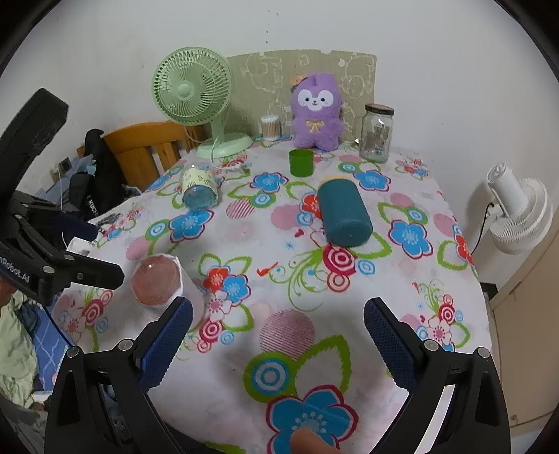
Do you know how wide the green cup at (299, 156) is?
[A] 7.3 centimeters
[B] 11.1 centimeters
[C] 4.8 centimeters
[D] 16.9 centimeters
C
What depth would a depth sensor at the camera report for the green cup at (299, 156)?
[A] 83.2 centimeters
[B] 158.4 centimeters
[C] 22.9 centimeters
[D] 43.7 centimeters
D
